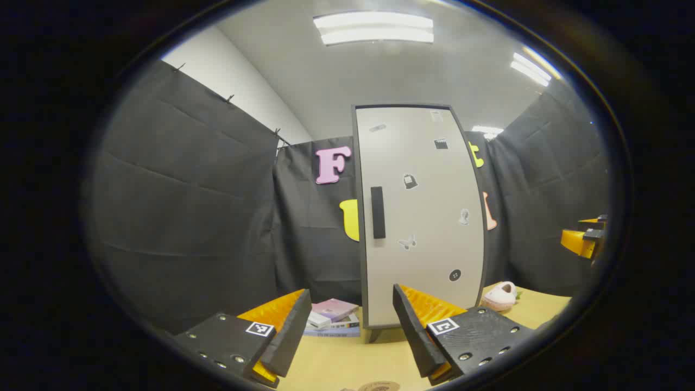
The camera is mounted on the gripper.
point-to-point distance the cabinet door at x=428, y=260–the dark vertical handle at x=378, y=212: 210 mm
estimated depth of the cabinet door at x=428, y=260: 403 mm
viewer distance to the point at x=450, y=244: 398 mm
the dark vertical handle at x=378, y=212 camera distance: 454 mm
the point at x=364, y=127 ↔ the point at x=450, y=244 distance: 506 mm
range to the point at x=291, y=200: 1205 mm
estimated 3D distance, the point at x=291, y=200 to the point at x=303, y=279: 629 mm
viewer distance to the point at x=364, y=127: 562 mm
